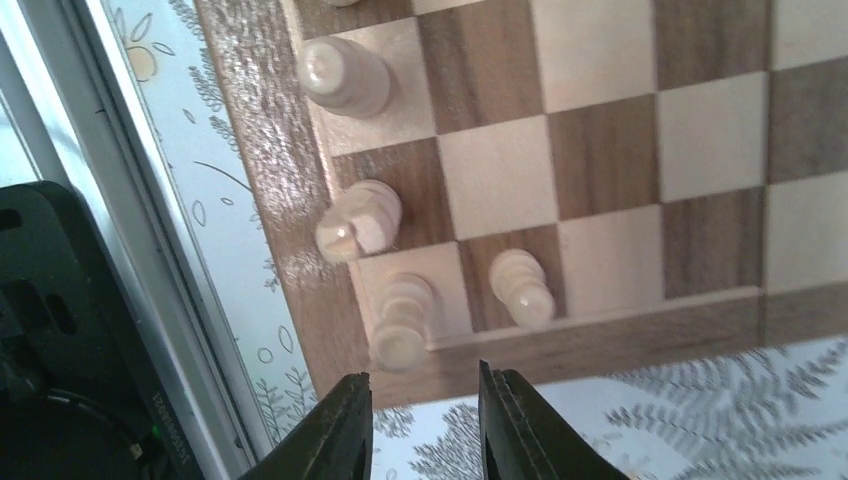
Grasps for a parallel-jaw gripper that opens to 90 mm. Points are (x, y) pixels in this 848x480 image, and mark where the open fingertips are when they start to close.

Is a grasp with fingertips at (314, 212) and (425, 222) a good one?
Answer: Yes

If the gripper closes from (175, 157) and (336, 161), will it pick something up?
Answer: No

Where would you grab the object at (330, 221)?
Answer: [[364, 140], [375, 265]]

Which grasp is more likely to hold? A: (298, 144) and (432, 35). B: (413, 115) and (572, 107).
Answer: A

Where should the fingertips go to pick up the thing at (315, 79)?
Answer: [[335, 152], [383, 7]]

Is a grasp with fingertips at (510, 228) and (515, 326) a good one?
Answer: Yes

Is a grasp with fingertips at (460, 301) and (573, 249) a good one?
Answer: Yes

